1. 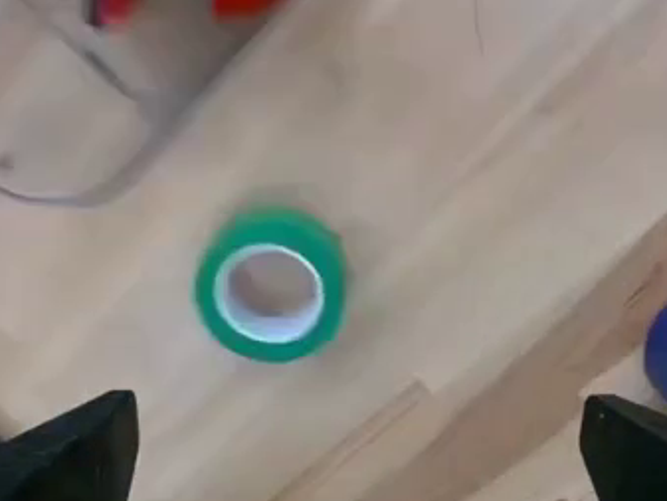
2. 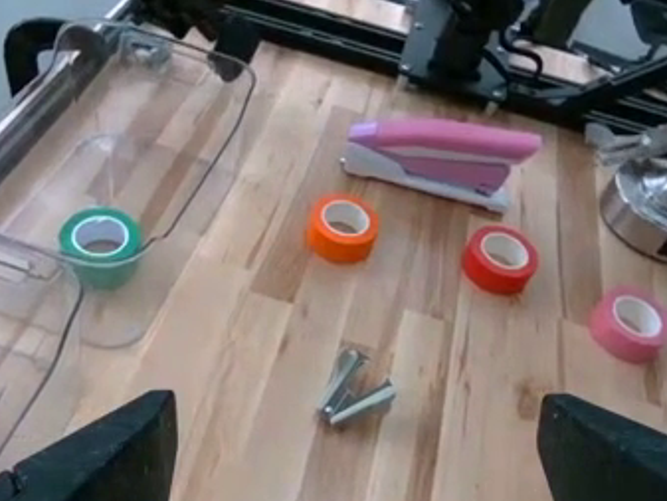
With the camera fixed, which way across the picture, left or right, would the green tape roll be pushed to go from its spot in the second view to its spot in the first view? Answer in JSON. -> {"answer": "right"}
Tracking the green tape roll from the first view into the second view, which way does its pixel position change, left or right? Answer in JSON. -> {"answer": "left"}
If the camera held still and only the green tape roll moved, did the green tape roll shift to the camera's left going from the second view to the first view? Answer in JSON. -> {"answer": "no"}
